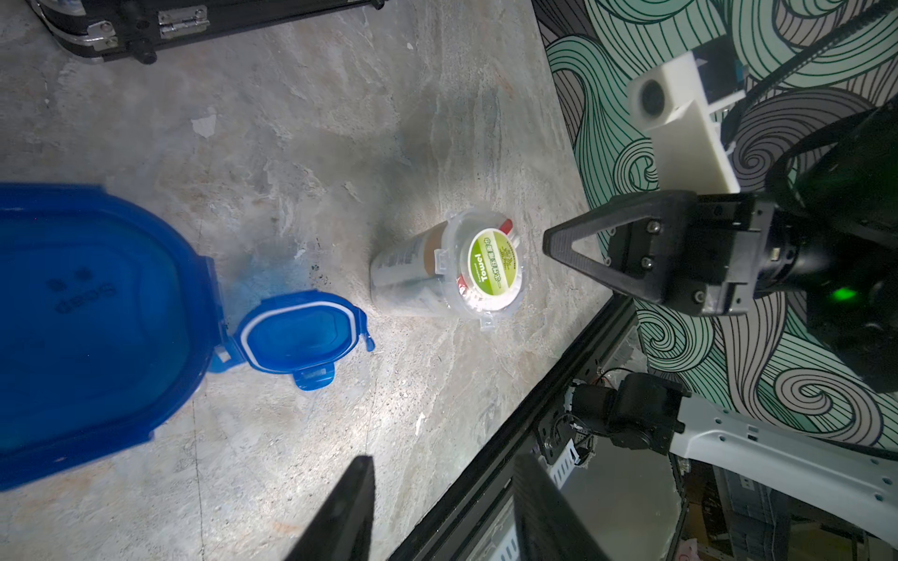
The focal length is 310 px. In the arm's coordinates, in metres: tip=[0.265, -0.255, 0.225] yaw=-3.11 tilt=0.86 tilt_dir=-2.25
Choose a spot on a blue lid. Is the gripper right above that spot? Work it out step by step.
Blue lid: at (113, 335)
Going straight down, the gripper lands at: (289, 381)
Offset right in the picture: about -0.086 m
Offset up in the picture: about 0.037 m
Picture right, in the arm's axes = (cos(yaw), sin(yaw)) = (cos(-3.11), sin(-3.11)) = (-1.000, -0.032)
Picture up, in the arm's axes = (-sin(yaw), cos(yaw)) = (0.032, -1.000)
Move = offset right * picture right + offset up * picture up = -0.086 * (-1.000, -0.032) + 0.037 * (0.032, -1.000) = (0.087, -0.034) m
Target = tip + move = (0.265, -0.255) + (0.087, -0.034) = (0.352, -0.289) m
Length of the move = sqrt(0.087^2 + (-0.034)^2) = 0.093 m
Lined up (within 0.02 m)? 0.093 >= 0.02, so no
